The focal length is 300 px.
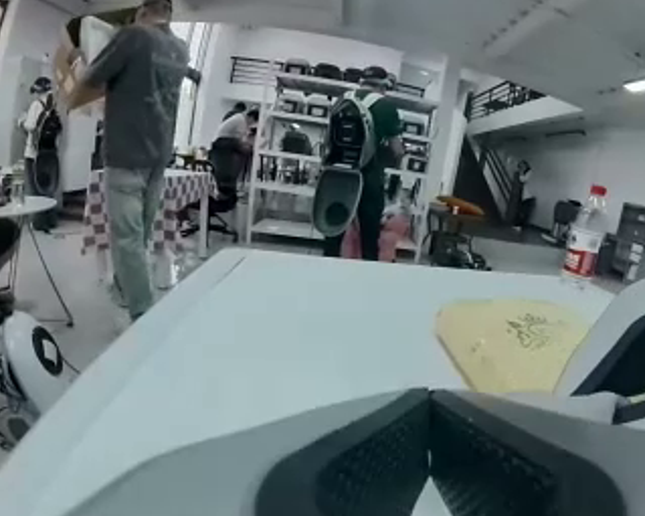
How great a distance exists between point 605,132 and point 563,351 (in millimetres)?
6381

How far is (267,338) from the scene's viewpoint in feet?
1.073

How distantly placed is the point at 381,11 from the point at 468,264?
10.731 ft

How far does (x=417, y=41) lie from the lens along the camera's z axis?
3411 millimetres

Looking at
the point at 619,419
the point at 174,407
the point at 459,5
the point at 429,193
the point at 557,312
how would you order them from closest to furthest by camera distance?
the point at 619,419
the point at 174,407
the point at 557,312
the point at 459,5
the point at 429,193

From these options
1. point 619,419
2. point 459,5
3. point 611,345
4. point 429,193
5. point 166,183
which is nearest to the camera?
point 619,419

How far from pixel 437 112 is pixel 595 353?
4120mm

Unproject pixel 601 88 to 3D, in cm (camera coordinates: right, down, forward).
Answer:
(390.1, -259.0, 283.2)

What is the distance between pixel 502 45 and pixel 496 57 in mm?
441

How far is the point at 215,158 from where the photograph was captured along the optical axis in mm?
3728

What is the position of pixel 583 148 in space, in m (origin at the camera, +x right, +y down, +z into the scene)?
(4.841, -2.152, 4.181)

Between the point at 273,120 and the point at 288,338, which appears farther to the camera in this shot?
the point at 273,120

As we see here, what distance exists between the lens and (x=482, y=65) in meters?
3.330

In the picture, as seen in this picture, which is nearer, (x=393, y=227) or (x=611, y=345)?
(x=611, y=345)

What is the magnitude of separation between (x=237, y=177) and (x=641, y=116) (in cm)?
641.3

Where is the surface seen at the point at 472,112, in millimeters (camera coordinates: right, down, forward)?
(3230, -3388, 5918)

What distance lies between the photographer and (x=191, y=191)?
246.6 cm

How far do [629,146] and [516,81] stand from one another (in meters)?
2.568

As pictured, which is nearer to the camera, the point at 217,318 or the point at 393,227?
the point at 217,318

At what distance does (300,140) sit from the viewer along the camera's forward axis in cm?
350.1

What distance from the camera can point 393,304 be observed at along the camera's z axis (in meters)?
0.429

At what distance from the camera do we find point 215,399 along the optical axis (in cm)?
23.7

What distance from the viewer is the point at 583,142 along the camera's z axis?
13.634ft
